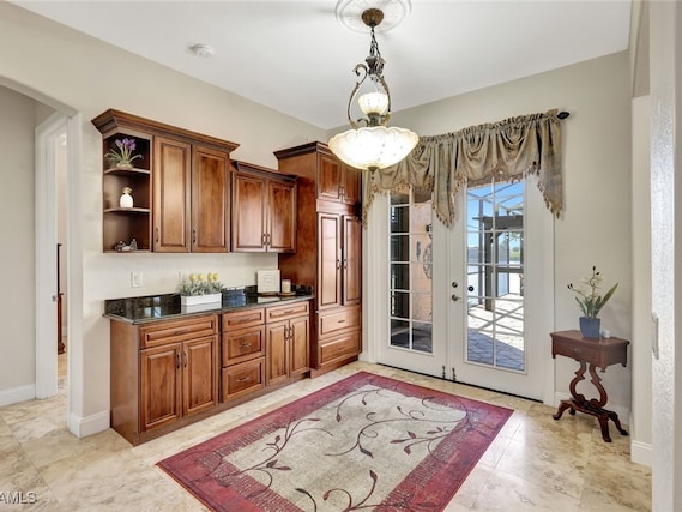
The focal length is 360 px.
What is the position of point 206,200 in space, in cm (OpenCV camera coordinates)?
(-121, -50, 323)

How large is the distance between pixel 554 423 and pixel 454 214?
204 centimetres

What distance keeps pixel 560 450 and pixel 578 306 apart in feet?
4.02

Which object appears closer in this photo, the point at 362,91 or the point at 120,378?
the point at 120,378

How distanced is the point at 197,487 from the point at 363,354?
2.69m

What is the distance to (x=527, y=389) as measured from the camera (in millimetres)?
3421

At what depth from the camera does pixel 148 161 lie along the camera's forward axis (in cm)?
289

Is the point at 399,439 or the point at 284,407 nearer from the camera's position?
the point at 399,439

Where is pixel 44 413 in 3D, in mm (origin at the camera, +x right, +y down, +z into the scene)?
(-2547, 1349, 3068)

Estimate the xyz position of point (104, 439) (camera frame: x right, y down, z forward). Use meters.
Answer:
(-1.75, 1.36, 2.65)

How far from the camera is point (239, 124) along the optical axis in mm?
3811

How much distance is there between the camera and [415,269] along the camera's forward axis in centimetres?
414

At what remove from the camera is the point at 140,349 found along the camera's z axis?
2549 millimetres

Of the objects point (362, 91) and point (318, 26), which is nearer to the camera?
point (318, 26)

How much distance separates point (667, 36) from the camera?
81 centimetres

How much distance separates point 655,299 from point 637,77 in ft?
6.52

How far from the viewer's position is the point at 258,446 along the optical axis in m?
2.54

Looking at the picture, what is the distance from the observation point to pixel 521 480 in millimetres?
2196

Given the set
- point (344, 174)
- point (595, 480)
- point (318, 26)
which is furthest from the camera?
point (344, 174)

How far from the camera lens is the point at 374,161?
2534 millimetres

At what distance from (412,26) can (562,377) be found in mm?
3157

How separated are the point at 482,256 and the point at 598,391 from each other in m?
1.46

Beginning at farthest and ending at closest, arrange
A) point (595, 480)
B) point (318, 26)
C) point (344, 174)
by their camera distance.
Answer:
point (344, 174) → point (318, 26) → point (595, 480)
